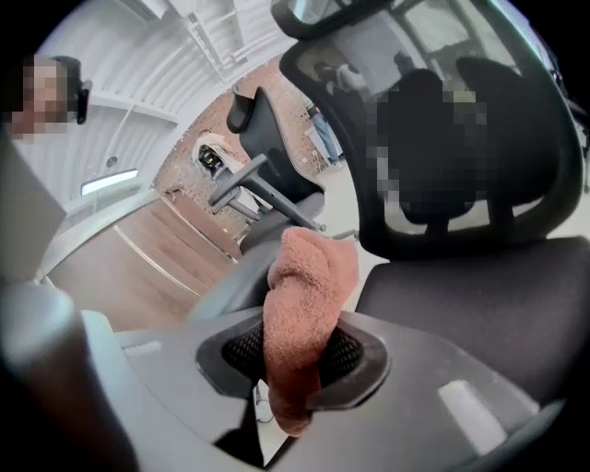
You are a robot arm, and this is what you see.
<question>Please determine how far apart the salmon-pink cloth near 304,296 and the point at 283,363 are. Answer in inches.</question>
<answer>~1.7 in.</answer>
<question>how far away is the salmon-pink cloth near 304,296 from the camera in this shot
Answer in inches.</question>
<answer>~2.6 in.</answer>
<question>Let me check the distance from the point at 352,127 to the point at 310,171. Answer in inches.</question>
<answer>~105.9 in.</answer>
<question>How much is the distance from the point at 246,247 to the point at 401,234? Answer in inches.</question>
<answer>~28.3 in.</answer>
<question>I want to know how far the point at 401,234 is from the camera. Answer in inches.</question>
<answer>~8.5 in.</answer>
